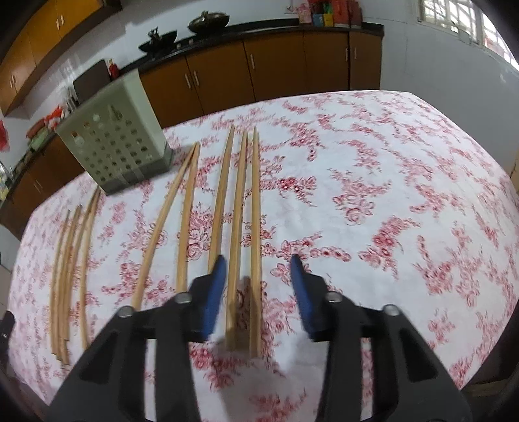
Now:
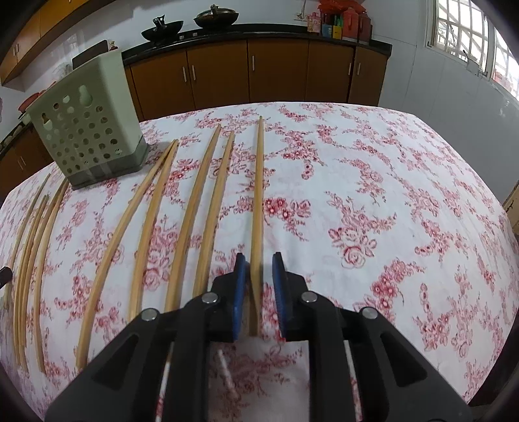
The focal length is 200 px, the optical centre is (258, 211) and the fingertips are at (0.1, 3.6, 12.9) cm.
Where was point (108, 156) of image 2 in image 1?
[140, 162]
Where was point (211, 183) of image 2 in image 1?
[234, 173]
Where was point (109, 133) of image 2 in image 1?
[139, 142]
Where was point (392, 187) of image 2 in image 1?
[387, 159]
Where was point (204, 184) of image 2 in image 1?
[228, 174]
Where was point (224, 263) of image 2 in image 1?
[251, 230]
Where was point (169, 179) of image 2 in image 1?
[198, 174]
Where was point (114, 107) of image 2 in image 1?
[142, 119]
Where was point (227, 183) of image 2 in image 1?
[247, 171]
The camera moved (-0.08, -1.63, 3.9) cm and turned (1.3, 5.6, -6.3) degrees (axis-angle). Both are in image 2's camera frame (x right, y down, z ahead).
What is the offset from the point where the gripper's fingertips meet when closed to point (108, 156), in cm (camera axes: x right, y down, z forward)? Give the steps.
In image 1: (140, 162)
Lens distortion: too large to triangulate
Depth by eye ~ 17.2 cm
Right of the camera ~ -17.0 cm
Down from the camera ~ -6.2 cm
From the fingertips = (right, down, depth) - fingertips = (-17.0, -6.2, 17.2) - (0.1, 3.6, 12.9) = (-17.1, -9.8, 4.3) cm
Between the fingers? no
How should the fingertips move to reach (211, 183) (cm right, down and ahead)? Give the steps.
In image 1: (234, 173)
Lens distortion: small
With the camera's turn undone = (234, 173) rotated by (-1.3, -5.6, 6.3) degrees = (218, 174)
Disparity in y = 174 - 183 = -9 px, too small to triangulate
Depth by eye ~ 17.9 cm
Right of the camera = (x - centre x) * depth / focal length = (211 - 258) * 17.9 / 200 = -4.2 cm
Down from the camera = (y - centre y) * depth / focal length = (183 - 211) * 17.9 / 200 = -2.5 cm
From the fingertips = (right, down, depth) - fingertips = (-4.2, -2.5, 17.9) - (0.1, 3.6, 12.9) = (-4.3, -6.1, 5.0) cm
Between the fingers? no
